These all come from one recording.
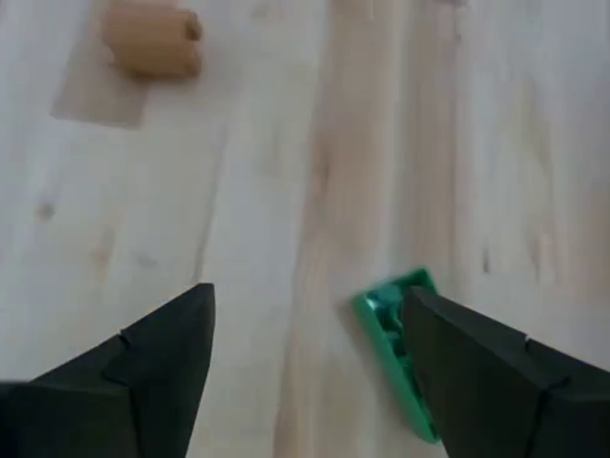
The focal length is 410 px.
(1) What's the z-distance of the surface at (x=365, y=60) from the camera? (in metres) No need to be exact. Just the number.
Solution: 0.24
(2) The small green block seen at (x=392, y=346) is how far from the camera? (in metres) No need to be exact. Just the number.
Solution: 0.18
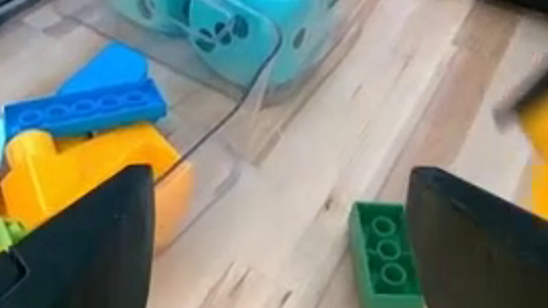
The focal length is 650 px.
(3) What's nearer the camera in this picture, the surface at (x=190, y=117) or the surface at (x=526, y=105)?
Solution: surface at (x=526, y=105)
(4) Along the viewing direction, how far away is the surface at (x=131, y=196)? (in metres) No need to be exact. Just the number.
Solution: 0.09
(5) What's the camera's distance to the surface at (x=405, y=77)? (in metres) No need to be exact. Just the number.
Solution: 0.53
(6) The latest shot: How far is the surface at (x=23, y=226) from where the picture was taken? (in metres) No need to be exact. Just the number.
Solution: 0.33
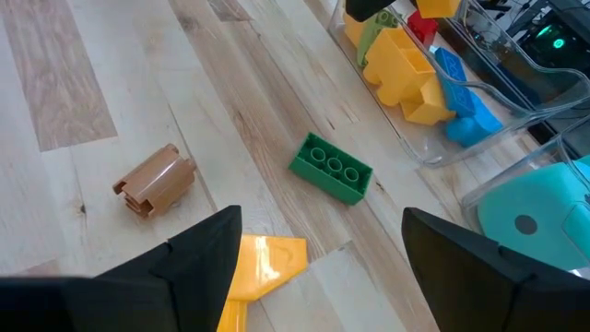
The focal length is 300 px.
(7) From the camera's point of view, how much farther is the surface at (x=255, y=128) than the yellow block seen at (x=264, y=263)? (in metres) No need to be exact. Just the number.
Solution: 0.09
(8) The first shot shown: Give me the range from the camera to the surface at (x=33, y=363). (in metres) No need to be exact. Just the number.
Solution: 0.17
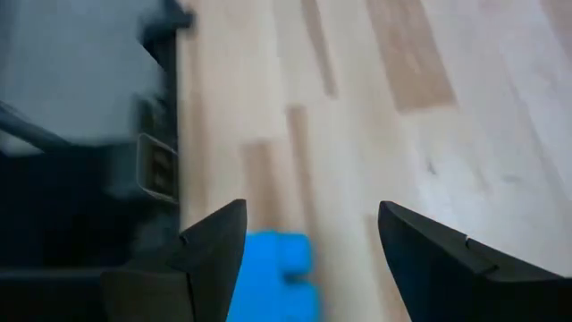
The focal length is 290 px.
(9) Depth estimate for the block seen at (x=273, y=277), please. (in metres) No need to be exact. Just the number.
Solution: 0.18
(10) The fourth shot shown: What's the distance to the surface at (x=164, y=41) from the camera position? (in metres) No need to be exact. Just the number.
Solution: 0.30
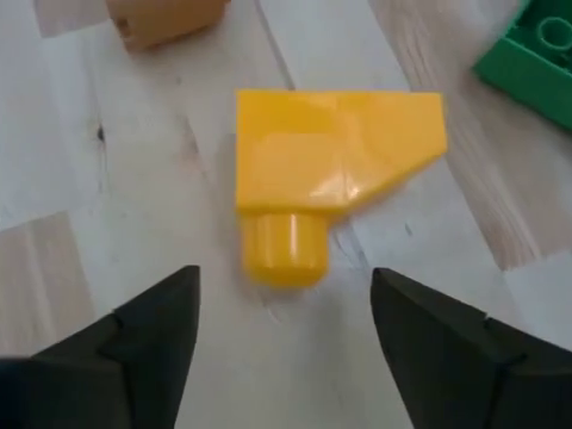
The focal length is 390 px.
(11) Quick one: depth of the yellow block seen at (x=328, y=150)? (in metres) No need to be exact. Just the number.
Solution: 0.11
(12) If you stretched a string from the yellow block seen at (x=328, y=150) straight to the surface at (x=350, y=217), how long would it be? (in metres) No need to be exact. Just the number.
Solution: 0.04
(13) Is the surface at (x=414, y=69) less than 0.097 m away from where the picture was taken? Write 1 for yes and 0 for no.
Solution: 0
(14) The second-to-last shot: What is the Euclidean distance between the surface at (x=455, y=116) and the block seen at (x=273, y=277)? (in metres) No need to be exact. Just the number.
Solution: 0.18
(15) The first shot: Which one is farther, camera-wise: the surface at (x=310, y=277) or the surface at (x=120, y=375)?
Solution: surface at (x=310, y=277)
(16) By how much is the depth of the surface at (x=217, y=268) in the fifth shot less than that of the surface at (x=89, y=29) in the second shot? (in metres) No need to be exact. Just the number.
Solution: 0.39
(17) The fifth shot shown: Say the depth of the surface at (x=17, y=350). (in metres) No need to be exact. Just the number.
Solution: 0.12
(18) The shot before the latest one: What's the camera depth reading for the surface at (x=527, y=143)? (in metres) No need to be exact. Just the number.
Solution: 0.21
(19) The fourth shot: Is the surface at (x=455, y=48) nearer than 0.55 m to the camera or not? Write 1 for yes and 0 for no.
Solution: 1
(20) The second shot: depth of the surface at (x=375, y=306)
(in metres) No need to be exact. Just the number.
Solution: 0.37
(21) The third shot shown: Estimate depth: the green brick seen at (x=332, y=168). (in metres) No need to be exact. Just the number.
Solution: 0.26
